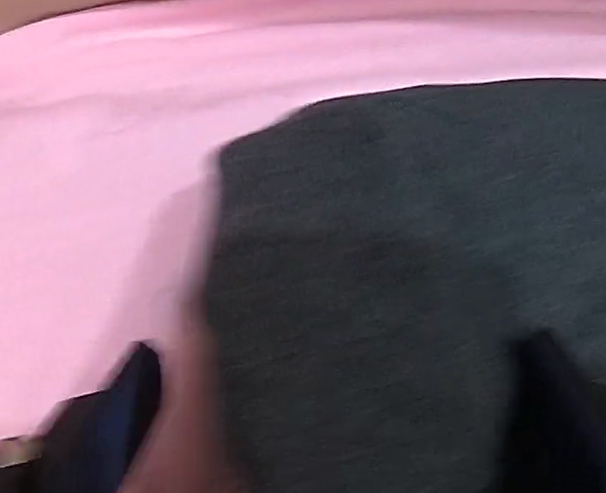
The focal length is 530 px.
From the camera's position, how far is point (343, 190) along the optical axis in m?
0.159

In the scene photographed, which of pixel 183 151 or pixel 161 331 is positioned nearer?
pixel 161 331

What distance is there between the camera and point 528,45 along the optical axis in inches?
8.80

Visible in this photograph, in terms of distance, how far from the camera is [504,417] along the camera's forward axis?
0.372 ft

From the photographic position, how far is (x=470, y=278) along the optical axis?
0.137m

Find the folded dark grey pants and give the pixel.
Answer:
(583, 256)

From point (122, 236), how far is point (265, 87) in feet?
0.308

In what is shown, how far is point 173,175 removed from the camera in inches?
8.50

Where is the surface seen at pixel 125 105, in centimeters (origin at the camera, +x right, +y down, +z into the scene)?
(-8.7, -6.7, 24.0)

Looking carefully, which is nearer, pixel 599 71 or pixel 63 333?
pixel 63 333

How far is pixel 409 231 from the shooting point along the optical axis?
0.147 meters

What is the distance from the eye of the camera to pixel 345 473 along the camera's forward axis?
0.108 metres

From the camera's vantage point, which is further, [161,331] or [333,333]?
[161,331]

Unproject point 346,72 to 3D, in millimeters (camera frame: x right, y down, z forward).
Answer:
(20, -79, 231)

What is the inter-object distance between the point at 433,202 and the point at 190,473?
108 millimetres

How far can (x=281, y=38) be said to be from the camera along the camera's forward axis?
0.237 m

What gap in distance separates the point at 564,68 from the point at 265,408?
20.4cm

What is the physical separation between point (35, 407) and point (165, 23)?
7.30 inches
